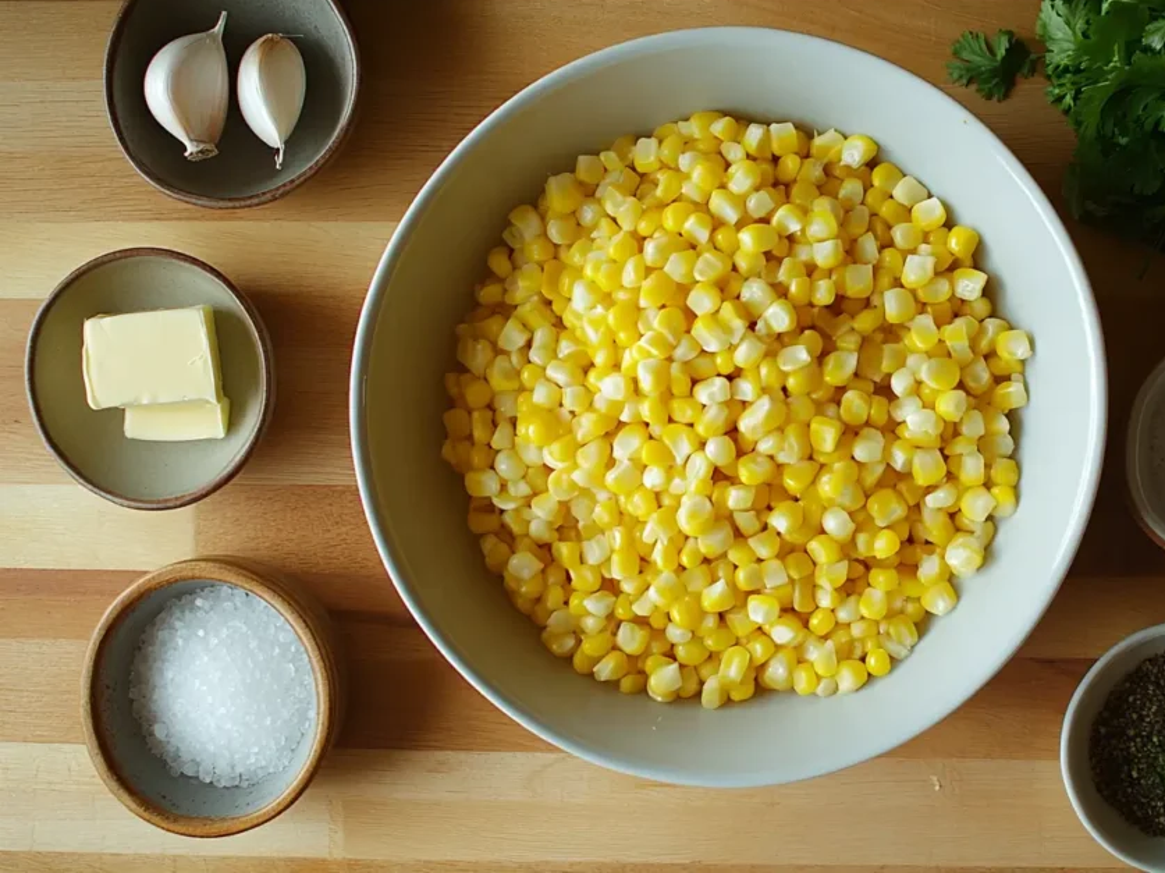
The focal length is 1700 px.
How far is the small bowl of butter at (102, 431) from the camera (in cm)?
55.0
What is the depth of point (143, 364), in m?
0.54
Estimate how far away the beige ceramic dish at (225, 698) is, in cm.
54.7
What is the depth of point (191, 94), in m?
0.54
